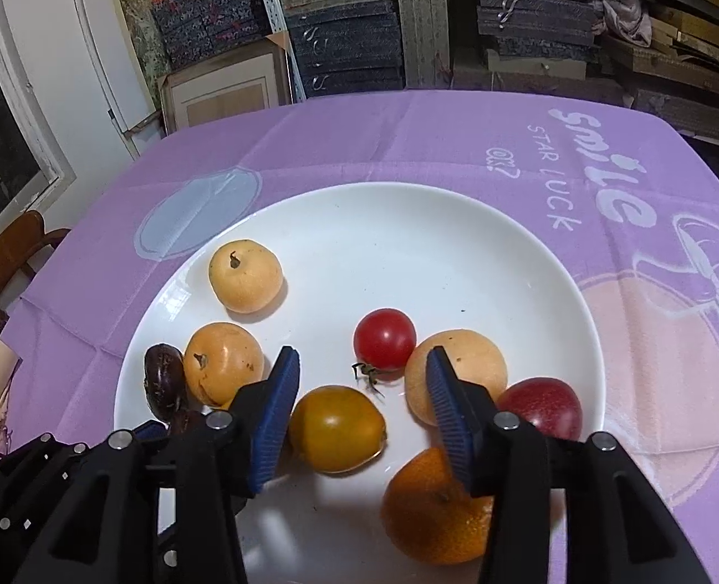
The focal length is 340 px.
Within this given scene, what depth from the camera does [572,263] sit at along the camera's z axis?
0.656 ft

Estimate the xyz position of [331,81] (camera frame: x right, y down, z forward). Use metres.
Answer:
(-0.104, -0.771, 1.076)

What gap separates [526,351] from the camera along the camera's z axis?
156 mm

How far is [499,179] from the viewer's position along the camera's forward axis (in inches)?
10.64

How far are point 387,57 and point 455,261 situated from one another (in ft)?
3.579

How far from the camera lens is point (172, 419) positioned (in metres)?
0.145

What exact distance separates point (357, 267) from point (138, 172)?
1.643ft

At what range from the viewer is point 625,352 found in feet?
0.500

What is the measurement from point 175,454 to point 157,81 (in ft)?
5.369

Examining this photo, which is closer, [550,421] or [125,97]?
[550,421]

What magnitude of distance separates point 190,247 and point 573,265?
1.050 ft

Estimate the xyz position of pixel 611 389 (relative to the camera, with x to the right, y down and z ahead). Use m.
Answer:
(0.136, 0.055, 0.142)

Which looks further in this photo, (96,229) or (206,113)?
(206,113)

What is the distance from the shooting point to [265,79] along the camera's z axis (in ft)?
3.284

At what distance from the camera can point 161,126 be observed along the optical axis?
48.46 inches

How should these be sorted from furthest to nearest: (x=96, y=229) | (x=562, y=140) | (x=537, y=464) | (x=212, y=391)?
(x=96, y=229) → (x=562, y=140) → (x=212, y=391) → (x=537, y=464)

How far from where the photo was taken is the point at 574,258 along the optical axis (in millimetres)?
202

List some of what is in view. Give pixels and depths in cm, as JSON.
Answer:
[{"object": "larger orange", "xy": [437, 511], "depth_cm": 9.0}, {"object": "yellow-orange fruit", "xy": [337, 429], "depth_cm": 12.2}, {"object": "white plate", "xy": [506, 250], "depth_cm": 18.0}, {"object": "purple tablecloth", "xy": [423, 140], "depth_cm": 33.7}]
